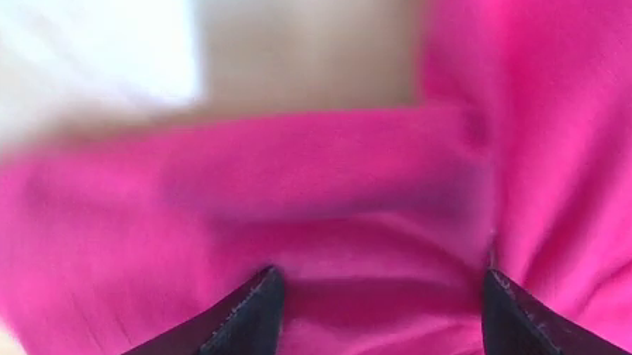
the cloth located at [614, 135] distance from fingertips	7.1 centimeters
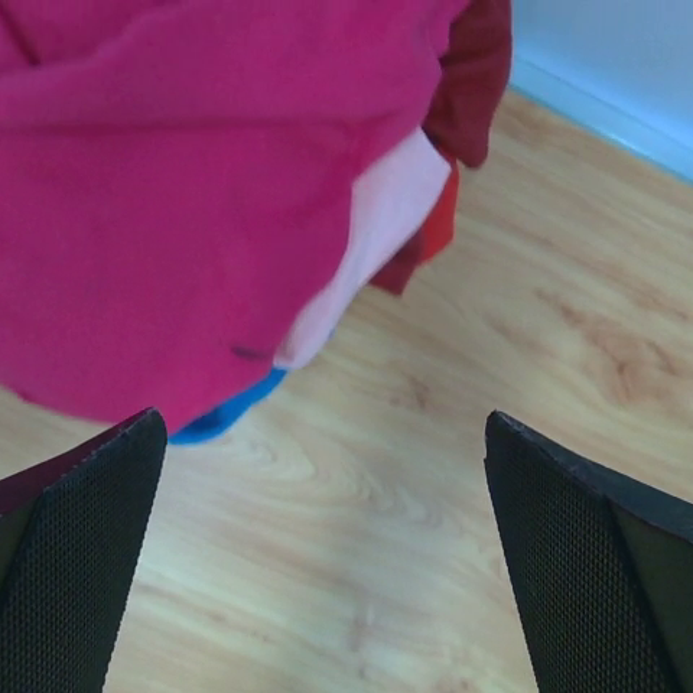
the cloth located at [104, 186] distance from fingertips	14.7 centimeters
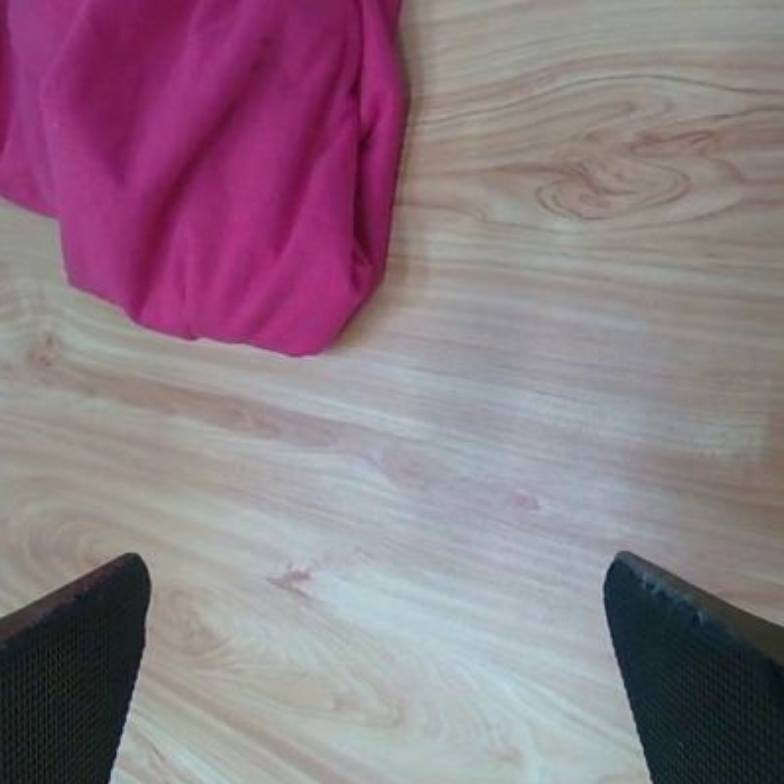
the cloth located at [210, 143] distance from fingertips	18.1 centimeters
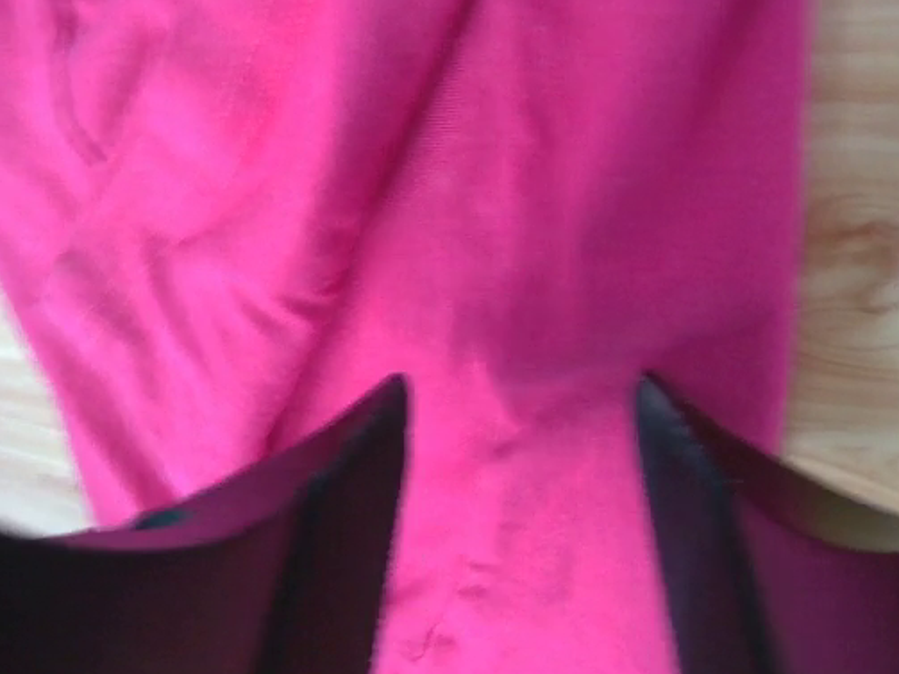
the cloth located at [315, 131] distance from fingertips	7.1 centimeters
